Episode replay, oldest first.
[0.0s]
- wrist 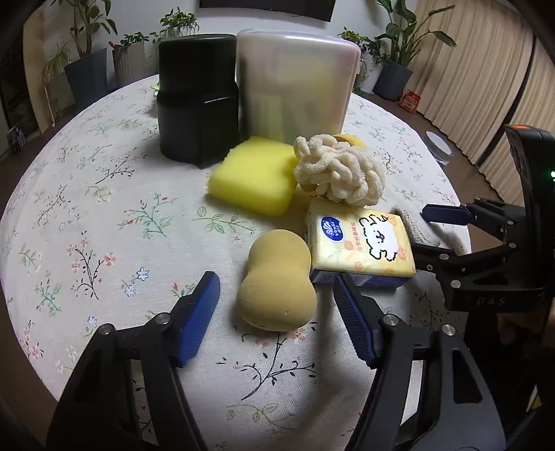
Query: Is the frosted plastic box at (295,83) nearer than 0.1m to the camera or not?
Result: no
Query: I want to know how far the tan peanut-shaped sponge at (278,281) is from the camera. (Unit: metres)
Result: approximately 0.091m
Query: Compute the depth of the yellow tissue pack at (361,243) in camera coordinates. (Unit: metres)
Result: approximately 0.122m
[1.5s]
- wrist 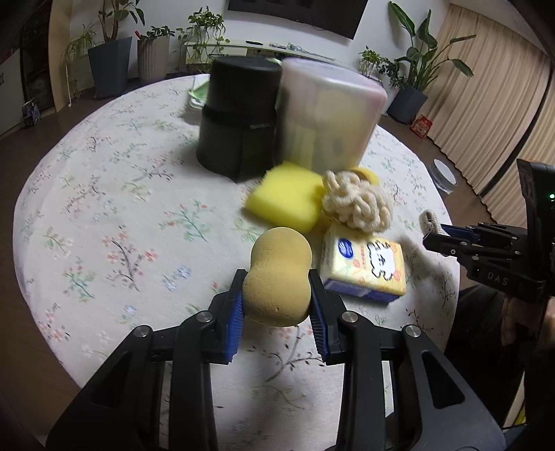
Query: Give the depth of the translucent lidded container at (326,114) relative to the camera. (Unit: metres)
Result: approximately 0.172m
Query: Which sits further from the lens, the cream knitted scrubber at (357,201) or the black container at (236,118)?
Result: the black container
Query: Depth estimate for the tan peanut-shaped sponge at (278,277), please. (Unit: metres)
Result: approximately 0.095m
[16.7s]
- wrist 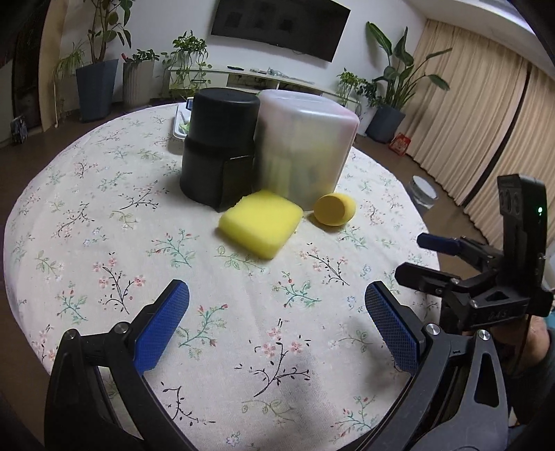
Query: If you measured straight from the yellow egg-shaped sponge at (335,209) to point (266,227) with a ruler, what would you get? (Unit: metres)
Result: approximately 0.090m
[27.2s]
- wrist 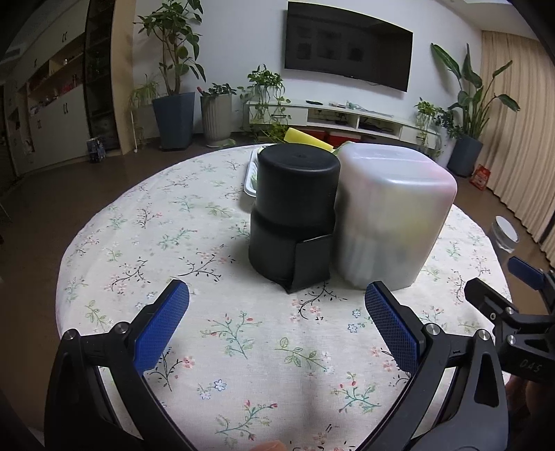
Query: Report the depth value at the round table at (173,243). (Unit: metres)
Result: approximately 0.232m
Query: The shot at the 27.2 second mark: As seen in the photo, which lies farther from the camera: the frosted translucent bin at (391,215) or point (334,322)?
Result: point (334,322)
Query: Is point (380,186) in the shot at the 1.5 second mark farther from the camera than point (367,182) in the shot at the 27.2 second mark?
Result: yes
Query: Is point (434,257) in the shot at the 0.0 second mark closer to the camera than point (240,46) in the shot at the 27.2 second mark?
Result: yes
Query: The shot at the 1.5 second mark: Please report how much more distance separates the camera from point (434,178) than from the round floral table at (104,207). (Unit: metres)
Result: approximately 0.749m
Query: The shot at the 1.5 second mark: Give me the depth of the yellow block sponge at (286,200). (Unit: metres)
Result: approximately 0.174m
